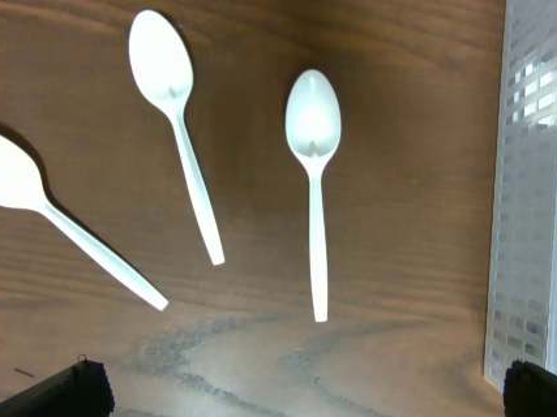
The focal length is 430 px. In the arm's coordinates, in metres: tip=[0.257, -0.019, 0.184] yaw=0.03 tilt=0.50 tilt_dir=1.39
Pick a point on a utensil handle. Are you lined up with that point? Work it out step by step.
Utensil handle: at (106, 258)
Where the gripper would land: (267, 292)
Offset right in the picture: about -0.107 m
Offset up in the picture: about 0.022 m
Picture right, in the arm's axes = (cos(yaw), sin(yaw)) = (cos(0.03), sin(0.03)) = (1.000, 0.030)
Picture up, in the arm's axes = (-sin(yaw), cos(yaw)) = (-0.030, 1.000)
Move = offset right * picture right + offset up * picture up = -0.107 * (1.000, 0.030) + 0.022 * (-0.030, 1.000) = (-0.108, 0.019) m
New position = tip + move = (0.257, -0.019) + (-0.108, 0.019) = (0.149, 0.000) m
Length of the move = sqrt((-0.108)^2 + 0.019^2) = 0.110 m
Lined up (within 0.02 m)? 0.110 >= 0.02, so no
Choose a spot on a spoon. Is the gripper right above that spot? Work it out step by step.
Spoon: at (312, 119)
Where the gripper would land: (267, 292)
Offset right in the picture: about 0.028 m
Offset up in the picture: about 0.117 m
Picture right, in the arm's axes = (cos(yaw), sin(yaw)) = (cos(0.03), sin(0.03)) = (1.000, 0.030)
Picture up, in the arm's axes = (-sin(yaw), cos(yaw)) = (-0.030, 1.000)
Move = offset right * picture right + offset up * picture up = 0.028 * (1.000, 0.030) + 0.117 * (-0.030, 1.000) = (0.024, 0.118) m
New position = tip + move = (0.257, -0.019) + (0.024, 0.118) = (0.281, 0.099) m
Length of the move = sqrt(0.024^2 + 0.118^2) = 0.120 m
Lined up (within 0.02 m)? 0.120 >= 0.02, so no
